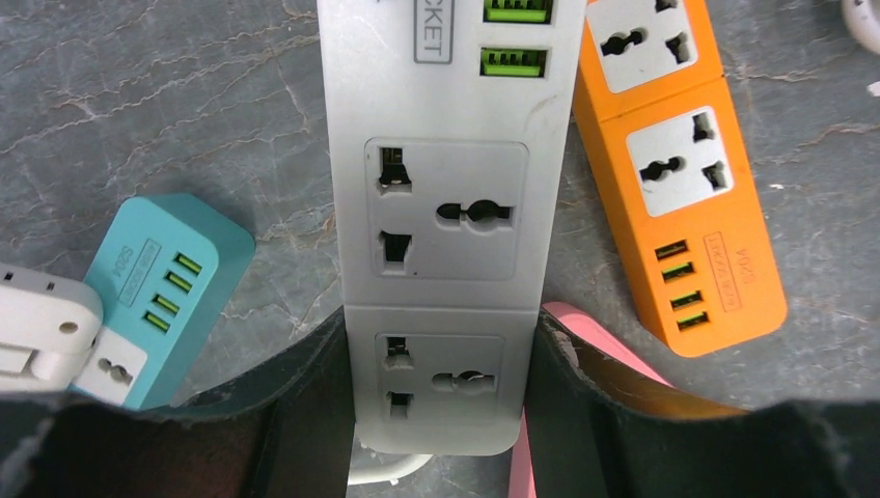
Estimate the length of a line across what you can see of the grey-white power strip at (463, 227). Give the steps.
Actual size ≈ 4.8 cm
Edge pixels: (337, 227), (551, 227)
Size in the image = 551 - 337 = 214 px
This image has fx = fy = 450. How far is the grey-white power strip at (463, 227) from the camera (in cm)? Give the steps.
Depth = focal length × actual size / size in the image = 450 × 4.8 / 214 = 10.1 cm
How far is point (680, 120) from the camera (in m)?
0.166
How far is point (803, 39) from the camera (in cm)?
18.8
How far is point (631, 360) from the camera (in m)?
0.186
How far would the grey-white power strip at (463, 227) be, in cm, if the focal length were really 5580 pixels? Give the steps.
Depth = focal length × actual size / size in the image = 5580 × 4.8 / 214 = 125.2 cm
